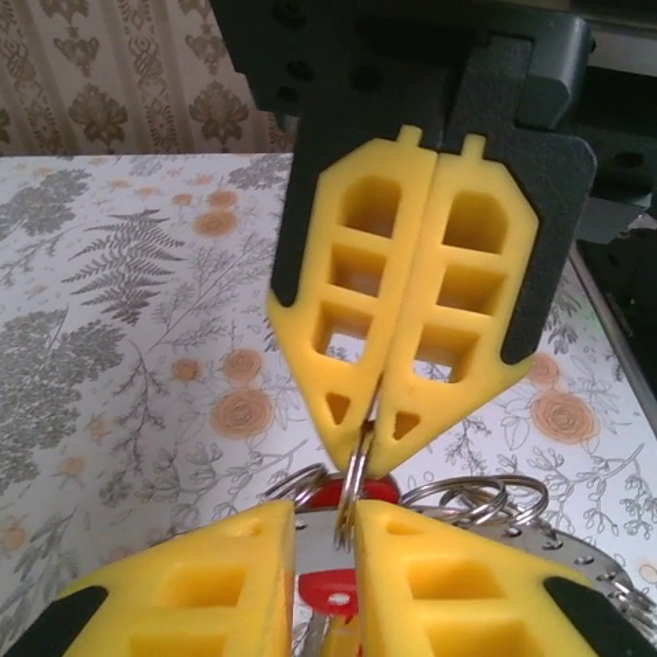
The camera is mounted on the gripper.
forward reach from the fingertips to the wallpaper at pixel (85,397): 229 mm
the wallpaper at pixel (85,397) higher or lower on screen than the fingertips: higher
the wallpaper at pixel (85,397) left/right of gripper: left
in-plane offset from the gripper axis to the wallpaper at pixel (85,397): left: 155 mm and down: 124 mm
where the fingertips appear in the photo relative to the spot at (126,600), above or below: above
